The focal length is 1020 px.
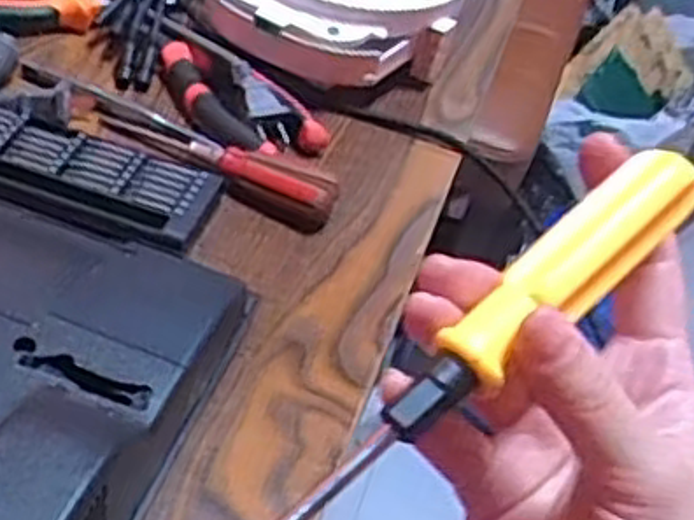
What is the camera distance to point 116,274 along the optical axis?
1.391ft

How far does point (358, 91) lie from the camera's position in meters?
0.627

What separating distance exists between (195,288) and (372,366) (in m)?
0.095

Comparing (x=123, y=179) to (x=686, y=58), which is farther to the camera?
(x=686, y=58)

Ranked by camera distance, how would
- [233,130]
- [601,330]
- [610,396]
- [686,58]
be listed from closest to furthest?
[610,396] < [601,330] < [233,130] < [686,58]

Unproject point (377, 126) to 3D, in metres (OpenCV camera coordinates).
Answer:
(0.015, -0.077, 0.621)

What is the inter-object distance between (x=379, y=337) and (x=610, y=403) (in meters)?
0.229

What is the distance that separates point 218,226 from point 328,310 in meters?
0.077

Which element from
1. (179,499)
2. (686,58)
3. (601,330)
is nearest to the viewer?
(601,330)

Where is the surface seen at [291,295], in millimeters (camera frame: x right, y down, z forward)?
(-28, 17, 500)

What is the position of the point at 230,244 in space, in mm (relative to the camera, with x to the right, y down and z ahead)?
(-60, -8, 521)

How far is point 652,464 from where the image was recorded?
26.4 cm

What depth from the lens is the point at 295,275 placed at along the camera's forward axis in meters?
0.512

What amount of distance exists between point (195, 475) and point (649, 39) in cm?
150.0

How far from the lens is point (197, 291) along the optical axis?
0.429 metres

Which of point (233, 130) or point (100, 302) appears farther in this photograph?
point (233, 130)

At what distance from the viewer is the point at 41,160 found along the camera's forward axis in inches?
20.08

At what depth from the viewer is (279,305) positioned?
19.34 inches

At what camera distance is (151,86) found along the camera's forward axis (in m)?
0.606

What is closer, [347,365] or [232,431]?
[232,431]

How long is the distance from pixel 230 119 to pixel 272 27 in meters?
0.073

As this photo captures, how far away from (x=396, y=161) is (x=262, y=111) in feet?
0.275

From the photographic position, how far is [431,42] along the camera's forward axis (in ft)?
2.172
